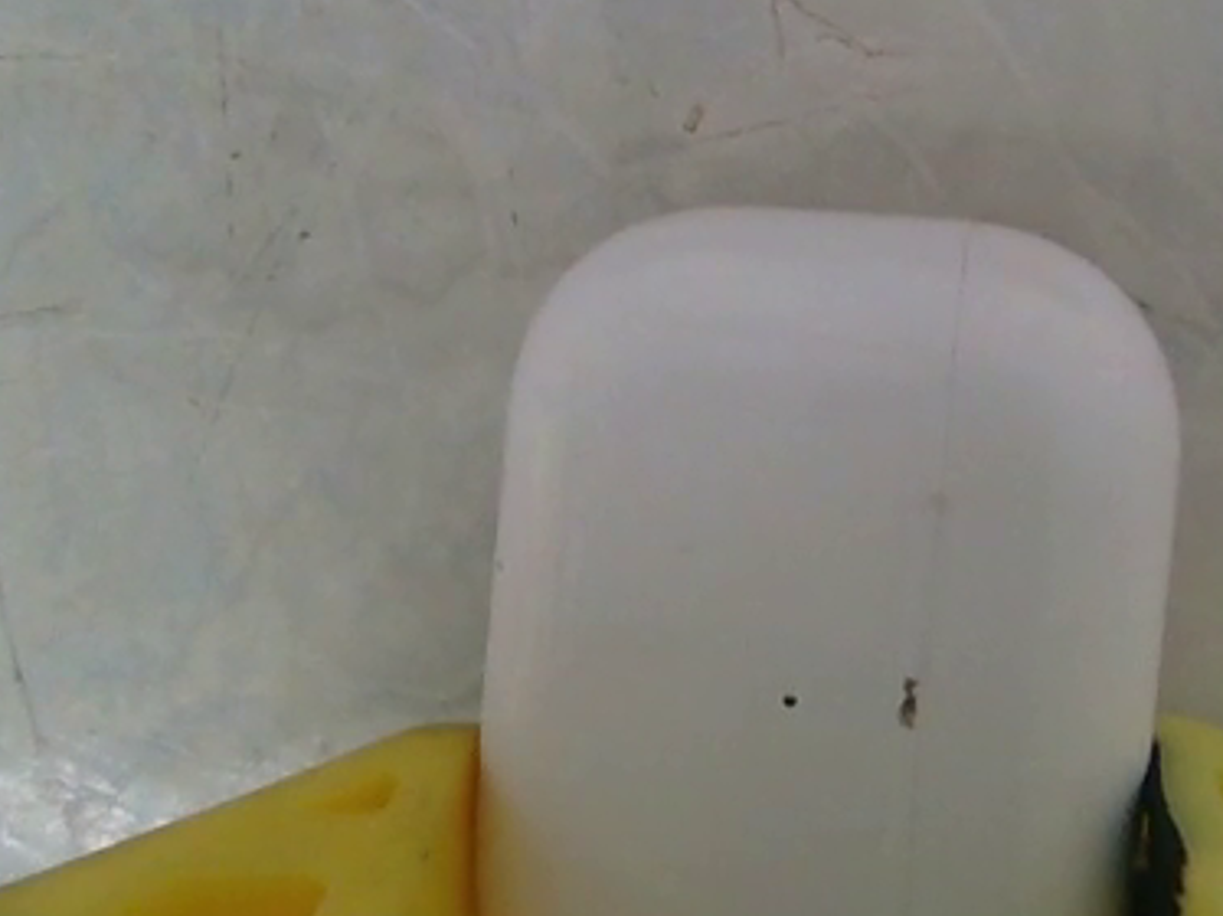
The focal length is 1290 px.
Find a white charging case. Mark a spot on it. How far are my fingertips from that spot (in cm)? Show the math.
Where the fingertips would meet: pixel (799, 800), depth ≈ 9.3 cm
White charging case: pixel (835, 538), depth ≈ 7.9 cm
Ahead = object depth - fingertip depth = 7.9 - 9.3 = -1.4 cm
Right of the fingertips ≈ 0.2 cm
Down from the fingertips ≈ -2.1 cm
Straight-line distance = sqrt(ahead^2 + right^2 + down^2) = sqrt((-1.4)^2 + 0.2^2 + (-2.1)^2) = 2.5 cm
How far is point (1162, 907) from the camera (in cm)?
7.9
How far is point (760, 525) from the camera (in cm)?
7.9
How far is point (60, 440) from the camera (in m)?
0.11
